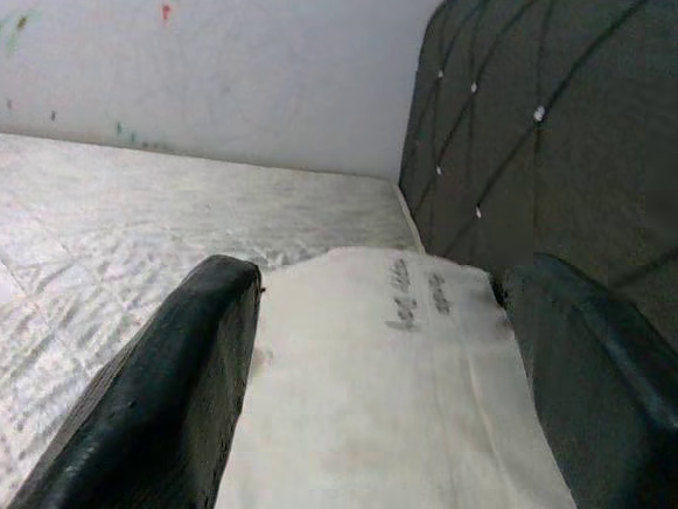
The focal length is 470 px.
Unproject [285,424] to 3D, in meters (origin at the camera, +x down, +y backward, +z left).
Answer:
(0.128, -0.363, 0.041)

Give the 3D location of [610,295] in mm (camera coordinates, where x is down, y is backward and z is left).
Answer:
(7, -77, -45)

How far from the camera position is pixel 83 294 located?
0.706 metres

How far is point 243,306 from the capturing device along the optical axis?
0.087m

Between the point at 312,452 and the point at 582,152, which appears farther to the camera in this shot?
the point at 582,152

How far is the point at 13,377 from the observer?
0.549 meters

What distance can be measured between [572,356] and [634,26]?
0.440m

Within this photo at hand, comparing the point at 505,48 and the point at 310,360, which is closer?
the point at 310,360

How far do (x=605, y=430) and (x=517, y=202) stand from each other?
545mm

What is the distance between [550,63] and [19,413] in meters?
0.691

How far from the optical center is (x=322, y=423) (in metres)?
0.350

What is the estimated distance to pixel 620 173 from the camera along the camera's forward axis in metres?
0.389

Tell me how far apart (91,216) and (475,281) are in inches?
29.90

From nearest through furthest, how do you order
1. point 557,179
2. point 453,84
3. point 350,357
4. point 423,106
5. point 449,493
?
point 449,493 < point 350,357 < point 557,179 < point 453,84 < point 423,106

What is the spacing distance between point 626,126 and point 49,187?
1089 millimetres

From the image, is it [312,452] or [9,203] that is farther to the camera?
[9,203]

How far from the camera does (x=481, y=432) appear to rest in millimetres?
330

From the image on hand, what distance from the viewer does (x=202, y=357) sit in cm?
6.6

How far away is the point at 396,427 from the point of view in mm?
333

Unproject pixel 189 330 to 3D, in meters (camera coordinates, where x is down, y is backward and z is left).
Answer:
(0.011, -0.068, 0.021)

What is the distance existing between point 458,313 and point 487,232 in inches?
9.04

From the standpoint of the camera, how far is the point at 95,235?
874 mm

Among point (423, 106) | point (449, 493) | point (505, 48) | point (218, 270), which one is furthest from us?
point (423, 106)
